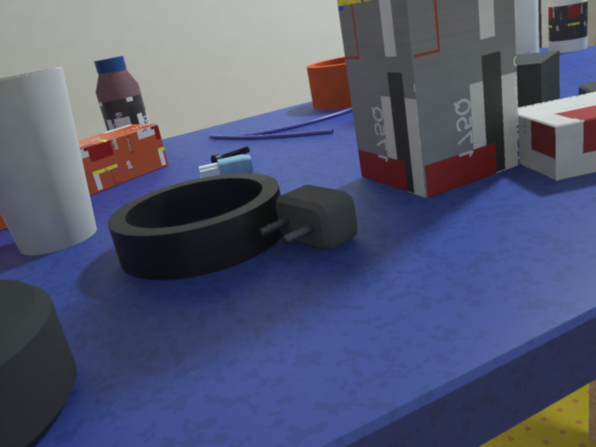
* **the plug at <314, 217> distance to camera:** 0.260 metres
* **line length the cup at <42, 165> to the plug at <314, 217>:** 0.169 metres
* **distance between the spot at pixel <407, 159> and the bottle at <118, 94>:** 0.360 metres
